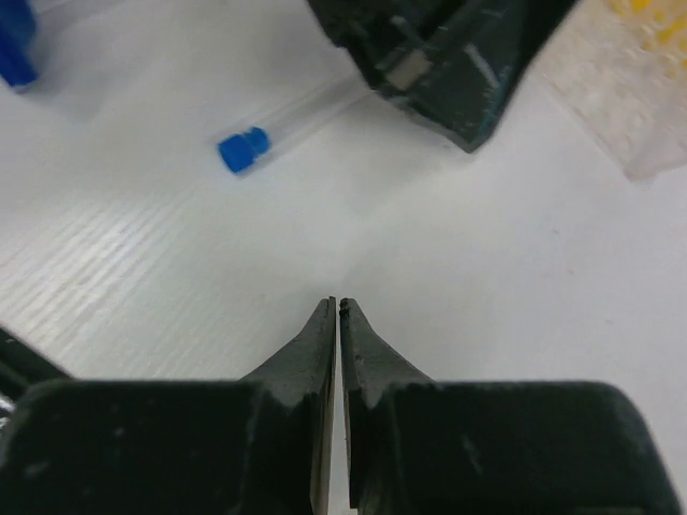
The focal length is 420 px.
Is the point at (515, 322) more remote from the camera than the point at (338, 358)?
Yep.
distance from camera to the point at (626, 339)? No need to be exact. Answer in a sentence.
Its depth is about 21 centimeters.
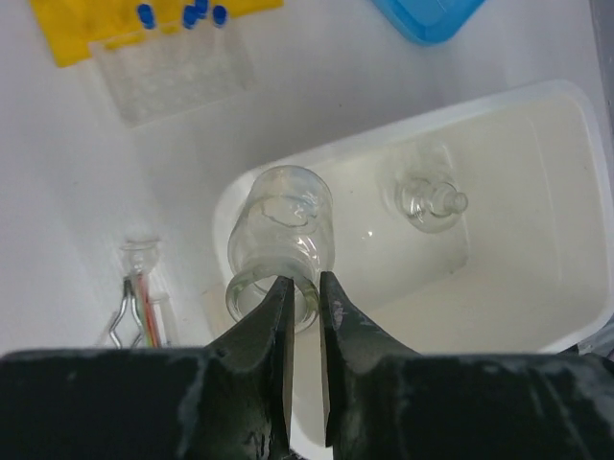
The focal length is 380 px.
Is the point at (369, 309) more remote from the camera than the point at (33, 241)?
Yep.
distance from camera to the point at (45, 251)? No need to be exact. Answer in a sentence.
Its depth is about 37 centimeters.
